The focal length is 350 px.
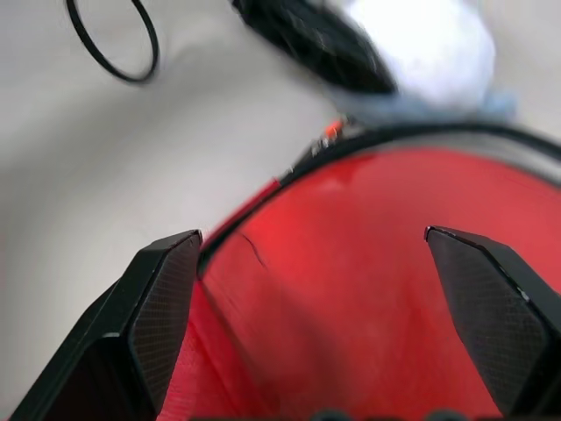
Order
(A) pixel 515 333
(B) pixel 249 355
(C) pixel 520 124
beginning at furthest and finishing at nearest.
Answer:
(C) pixel 520 124 → (B) pixel 249 355 → (A) pixel 515 333

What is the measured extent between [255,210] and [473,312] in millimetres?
91

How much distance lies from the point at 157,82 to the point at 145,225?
110 mm

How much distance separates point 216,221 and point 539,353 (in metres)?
0.13

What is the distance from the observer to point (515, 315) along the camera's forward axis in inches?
2.56

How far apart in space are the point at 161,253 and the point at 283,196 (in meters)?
0.08

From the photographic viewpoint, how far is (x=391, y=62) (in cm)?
16.5

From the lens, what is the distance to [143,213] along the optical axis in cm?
17.5

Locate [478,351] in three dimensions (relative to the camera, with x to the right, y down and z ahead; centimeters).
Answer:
(4.6, 3.2, 7.7)

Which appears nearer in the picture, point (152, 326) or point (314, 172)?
point (152, 326)

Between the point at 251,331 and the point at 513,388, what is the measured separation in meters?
0.09

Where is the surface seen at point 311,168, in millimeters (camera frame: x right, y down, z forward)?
(17, -20, 164)

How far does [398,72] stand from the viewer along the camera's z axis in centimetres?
16.6

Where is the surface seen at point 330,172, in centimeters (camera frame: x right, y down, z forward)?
(2.5, -1.8, 16.3)

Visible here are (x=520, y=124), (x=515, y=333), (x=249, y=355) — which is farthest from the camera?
(x=520, y=124)

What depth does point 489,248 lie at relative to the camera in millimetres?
78

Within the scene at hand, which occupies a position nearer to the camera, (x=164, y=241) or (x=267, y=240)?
(x=164, y=241)

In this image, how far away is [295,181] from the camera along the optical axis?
0.15 m

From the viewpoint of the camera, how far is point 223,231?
0.500 feet

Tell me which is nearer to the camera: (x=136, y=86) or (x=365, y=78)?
(x=365, y=78)

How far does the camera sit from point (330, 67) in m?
0.17

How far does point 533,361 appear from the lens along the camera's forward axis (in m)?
0.06

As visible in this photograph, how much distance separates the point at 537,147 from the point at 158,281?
18.9cm
